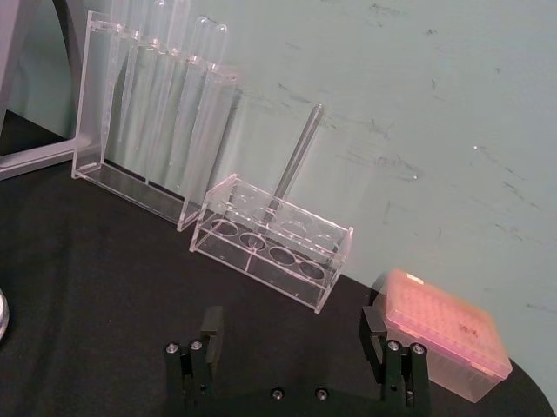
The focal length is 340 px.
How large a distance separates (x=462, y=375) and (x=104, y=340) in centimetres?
31.3

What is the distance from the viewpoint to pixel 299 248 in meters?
0.405

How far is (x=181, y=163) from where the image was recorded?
0.443 m

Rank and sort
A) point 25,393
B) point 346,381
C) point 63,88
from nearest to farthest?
point 25,393 < point 346,381 < point 63,88

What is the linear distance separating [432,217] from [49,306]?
369mm

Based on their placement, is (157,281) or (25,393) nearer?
(25,393)

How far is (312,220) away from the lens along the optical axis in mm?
413

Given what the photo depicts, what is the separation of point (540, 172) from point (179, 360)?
1.205 feet

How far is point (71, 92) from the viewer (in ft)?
1.497

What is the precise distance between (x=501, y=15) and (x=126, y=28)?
352mm

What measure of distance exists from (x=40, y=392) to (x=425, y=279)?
37.7 cm

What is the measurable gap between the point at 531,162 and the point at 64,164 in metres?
0.518

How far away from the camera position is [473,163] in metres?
0.344

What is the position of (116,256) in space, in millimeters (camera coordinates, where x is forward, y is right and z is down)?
(324, -152, 46)

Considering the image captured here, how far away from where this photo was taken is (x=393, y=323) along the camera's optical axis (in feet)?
1.046

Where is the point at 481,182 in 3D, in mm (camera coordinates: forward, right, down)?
(348, 210, -27)

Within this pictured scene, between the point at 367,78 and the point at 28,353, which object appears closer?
the point at 28,353

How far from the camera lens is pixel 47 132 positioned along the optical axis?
0.479 meters

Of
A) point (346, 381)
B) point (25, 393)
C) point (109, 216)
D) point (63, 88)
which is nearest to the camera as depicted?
point (25, 393)

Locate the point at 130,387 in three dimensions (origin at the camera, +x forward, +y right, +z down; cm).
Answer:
(23.1, -10.0, 12.2)

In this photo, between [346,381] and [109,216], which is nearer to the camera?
[346,381]

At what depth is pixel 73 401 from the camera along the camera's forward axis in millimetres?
211

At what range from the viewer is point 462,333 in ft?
1.064
